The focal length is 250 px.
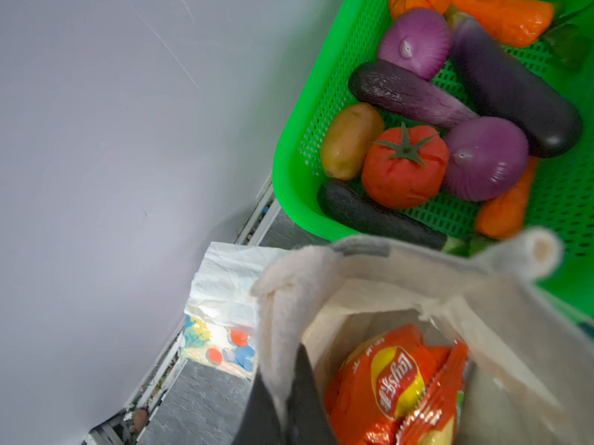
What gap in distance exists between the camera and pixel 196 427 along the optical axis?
295mm

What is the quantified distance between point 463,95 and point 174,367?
19.47 inches

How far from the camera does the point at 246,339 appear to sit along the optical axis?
23.8cm

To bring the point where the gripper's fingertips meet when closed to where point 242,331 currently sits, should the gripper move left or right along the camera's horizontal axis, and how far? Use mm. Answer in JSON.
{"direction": "left", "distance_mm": 45}

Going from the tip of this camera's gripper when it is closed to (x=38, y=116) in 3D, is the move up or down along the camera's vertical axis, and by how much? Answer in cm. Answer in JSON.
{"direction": "up", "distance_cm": 10.4}

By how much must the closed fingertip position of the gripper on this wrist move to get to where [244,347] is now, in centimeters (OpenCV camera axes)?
(-4.3, 6.2, 14.4)

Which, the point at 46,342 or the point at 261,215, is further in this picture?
the point at 261,215

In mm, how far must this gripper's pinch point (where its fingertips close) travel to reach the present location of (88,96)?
173

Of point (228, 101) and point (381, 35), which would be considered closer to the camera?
point (228, 101)

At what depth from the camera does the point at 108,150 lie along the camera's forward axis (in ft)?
0.54

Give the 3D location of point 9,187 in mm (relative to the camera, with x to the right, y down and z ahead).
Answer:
(-164, -19, 130)

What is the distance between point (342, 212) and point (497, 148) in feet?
0.46

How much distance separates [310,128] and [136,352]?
13.53 inches

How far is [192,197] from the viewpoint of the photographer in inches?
10.05

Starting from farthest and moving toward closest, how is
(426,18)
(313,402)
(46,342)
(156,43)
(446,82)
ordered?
(446,82) > (426,18) > (46,342) > (156,43) > (313,402)

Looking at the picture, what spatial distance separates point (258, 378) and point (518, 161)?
0.879 ft

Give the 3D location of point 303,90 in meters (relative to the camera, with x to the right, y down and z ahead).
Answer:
(0.006, -0.121, 0.243)

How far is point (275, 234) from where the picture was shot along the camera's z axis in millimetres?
322

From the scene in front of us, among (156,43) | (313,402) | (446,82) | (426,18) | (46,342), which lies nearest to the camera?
(313,402)

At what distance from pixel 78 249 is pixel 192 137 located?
0.12 metres

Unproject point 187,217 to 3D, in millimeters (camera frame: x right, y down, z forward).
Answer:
(-120, -6, 265)

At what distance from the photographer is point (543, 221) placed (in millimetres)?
240

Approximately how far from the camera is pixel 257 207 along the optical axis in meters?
0.37

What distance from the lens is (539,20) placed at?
277 millimetres

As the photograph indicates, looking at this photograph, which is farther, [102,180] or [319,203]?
[319,203]

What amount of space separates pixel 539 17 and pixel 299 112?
26.9 centimetres

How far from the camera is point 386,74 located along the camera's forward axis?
0.27 metres
